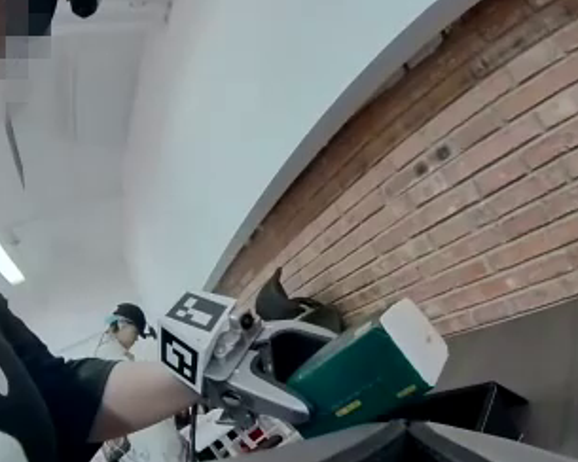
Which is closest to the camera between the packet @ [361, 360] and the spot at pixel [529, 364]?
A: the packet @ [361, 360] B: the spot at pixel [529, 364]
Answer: A
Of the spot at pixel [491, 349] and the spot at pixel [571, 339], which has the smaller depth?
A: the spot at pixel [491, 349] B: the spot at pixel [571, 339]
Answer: B
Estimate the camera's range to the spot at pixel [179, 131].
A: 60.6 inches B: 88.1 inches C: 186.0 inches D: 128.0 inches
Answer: A
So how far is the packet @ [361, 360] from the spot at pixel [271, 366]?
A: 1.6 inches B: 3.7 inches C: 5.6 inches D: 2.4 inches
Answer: C
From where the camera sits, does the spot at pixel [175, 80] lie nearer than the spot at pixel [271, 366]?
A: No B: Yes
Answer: A
